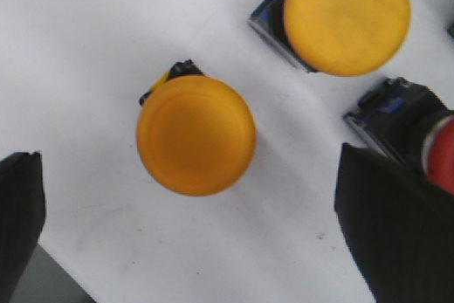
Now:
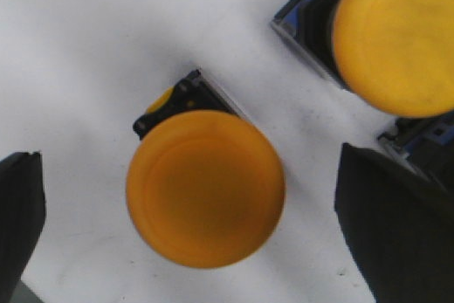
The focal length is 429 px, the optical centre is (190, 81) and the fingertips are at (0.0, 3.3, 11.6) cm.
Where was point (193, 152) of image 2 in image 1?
[184, 105]
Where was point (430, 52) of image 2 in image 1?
[354, 26]
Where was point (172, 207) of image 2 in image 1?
[171, 147]
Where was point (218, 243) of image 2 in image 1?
[207, 173]
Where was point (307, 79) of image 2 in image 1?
[282, 68]
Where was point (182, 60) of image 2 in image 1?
[177, 55]
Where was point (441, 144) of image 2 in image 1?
[387, 113]
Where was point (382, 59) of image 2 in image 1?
[320, 32]
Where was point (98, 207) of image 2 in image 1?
[109, 182]
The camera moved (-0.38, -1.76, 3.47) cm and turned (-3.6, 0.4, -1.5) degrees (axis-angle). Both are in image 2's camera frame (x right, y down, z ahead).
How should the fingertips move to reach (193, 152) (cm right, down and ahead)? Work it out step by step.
Same point in image 1: (184, 105)
Lens distortion: small
Without the rotation = (184, 105) rotated by (3.6, -0.4, 1.5) degrees = (181, 78)
Disparity in y = 78 − 152 = -74 px
Pixels from centre = 78 − 81 = -3 px
Depth = (focal length × move down − pixels from centre × move ahead) ÷ disparity = (429 × (-1.76) − (-3) × 3.47) ÷ (-74) = (-755.04 − (-10.41)) ÷ (-74) = -744.63 ÷ (-74) = 10.1 cm
Right of the camera = (x − centre x) × depth ÷ focal length = (193 − 190) × 10.1 ÷ 429 = 0.1 cm
Down from the camera = (y − centre y) × depth ÷ focal length = (152 − 81) × 10.1 ÷ 429 = 1.7 cm
From the fingertips = (right, down, depth) − fingertips = (0.1, 1.7, 10.1) − (0.0, 3.3, 11.6) = (0.1, -1.6, -1.5) cm
Is that point where the fingertips would close? no
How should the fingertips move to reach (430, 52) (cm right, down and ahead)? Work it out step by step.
Same point in image 1: (354, 26)
Lens distortion: small
Without the rotation = (354, 26) rotated by (3.6, -0.4, 1.5) degrees = (354, 3)
Disparity in x = 354 − 430 = -76 px
Pixels from centre = 354 − 190 = 164 px
Depth = (focal length × move right − pixels from centre × move ahead) ÷ disparity = (429 × (-0.38) − 164 × 3.47) ÷ (-76) = (-163.02 − 569.08) ÷ (-76) = -732.1 ÷ (-76) = 9.6 cm
Right of the camera = (x − centre x) × depth ÷ focal length = (430 − 190) × 9.6 ÷ 429 = 5.4 cm
Down from the camera = (y − centre y) × depth ÷ focal length = (52 − 81) × 9.6 ÷ 429 = -0.6 cm
From the fingertips = (right, down, depth) − fingertips = (5.4, -0.6, 9.6) − (0.0, 3.3, 11.6) = (5.4, -3.9, -2.0) cm
Is that point where the fingertips would close? no
